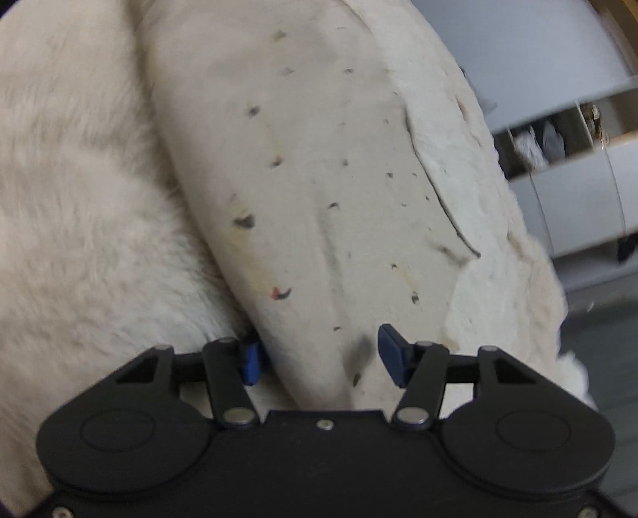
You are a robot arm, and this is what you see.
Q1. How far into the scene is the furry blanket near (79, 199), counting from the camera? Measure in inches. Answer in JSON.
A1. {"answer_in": 3.0}

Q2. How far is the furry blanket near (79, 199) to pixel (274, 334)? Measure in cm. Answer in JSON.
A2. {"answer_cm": 9.3}

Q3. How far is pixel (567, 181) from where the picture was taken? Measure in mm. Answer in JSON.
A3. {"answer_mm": 1434}

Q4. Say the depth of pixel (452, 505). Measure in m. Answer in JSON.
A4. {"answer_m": 0.034}

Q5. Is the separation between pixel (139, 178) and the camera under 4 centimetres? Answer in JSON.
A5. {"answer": false}

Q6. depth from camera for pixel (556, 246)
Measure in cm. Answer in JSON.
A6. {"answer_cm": 165.6}

